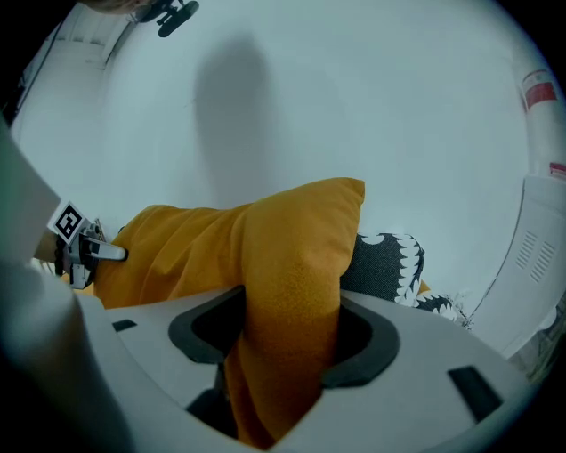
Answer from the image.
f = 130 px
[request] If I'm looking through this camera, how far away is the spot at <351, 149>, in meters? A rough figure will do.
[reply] 0.21
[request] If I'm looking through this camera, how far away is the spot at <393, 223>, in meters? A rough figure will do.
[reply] 0.23
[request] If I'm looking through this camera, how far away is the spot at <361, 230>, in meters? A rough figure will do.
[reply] 0.25
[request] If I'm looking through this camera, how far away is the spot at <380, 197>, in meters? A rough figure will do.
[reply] 0.22
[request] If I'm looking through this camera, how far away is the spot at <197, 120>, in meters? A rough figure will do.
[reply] 0.26
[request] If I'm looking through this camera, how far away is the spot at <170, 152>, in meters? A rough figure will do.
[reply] 0.32
